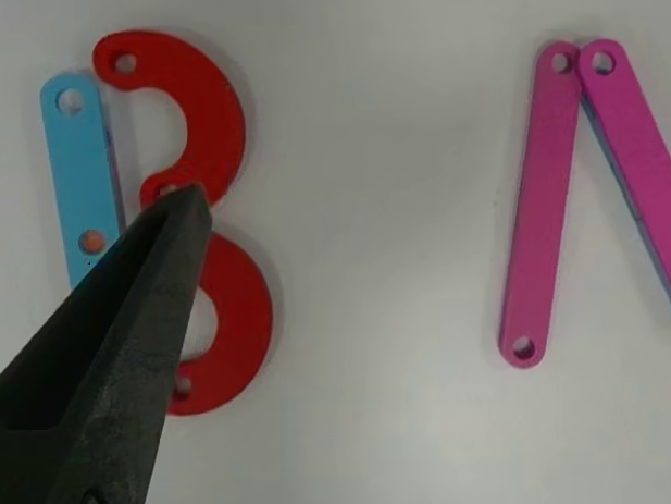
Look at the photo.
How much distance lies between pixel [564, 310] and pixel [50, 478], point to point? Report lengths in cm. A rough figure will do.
about 24 cm
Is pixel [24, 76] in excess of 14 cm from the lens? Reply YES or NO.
YES
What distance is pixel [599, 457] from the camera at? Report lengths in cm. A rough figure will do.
about 28 cm
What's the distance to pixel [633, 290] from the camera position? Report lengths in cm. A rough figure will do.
about 28 cm
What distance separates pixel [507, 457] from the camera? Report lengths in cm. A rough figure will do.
about 28 cm
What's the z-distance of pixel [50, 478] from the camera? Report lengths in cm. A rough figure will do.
about 7 cm
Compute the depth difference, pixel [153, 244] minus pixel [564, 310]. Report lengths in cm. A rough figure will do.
about -17 cm
